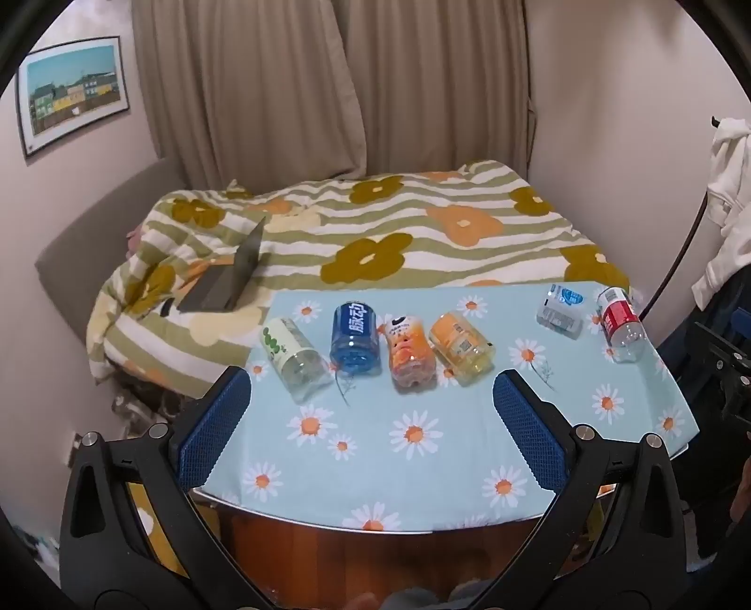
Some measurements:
Question: How about the blue cup at (355, 339), does it exceed 8.6 centimeters across? (yes/no)
Answer: no

Question: Compare the depth of the daisy-print table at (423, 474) and the blue cup at (355, 339); which is closer to the camera? Reply in plain English.
Answer: The nearer one is the daisy-print table.

Question: how wide the yellow cup at (463, 346) is (centimetres)? Reply in plain English.
Answer: Best guess: 5.9 centimeters.

Question: Which one is deeper in the image, the flowered quilt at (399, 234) or the red-label cup at (620, 320)? Reply in plain English.
Answer: I'd go with the flowered quilt.

Question: How wide do my fingers need to spread to hold the orange cup at (409, 351) (centimetres)? Reply in plain English.
Answer: Something like 5.5 centimeters.

Question: What is the depth value of the orange cup at (409, 351) (centimetres)? Reply in plain English.
Answer: Maybe 35.1 centimeters.

Question: Tell me how long the orange cup at (409, 351) is, end to end. Answer in centimetres. Reply in plain English.
Answer: close to 9.7 centimeters

Question: What's the as-the-crow-flies distance from the yellow cup at (463, 346) to the green-label cup at (291, 350) (centimetres)? Reply in plain English.
Answer: They're about 22.1 centimeters apart.

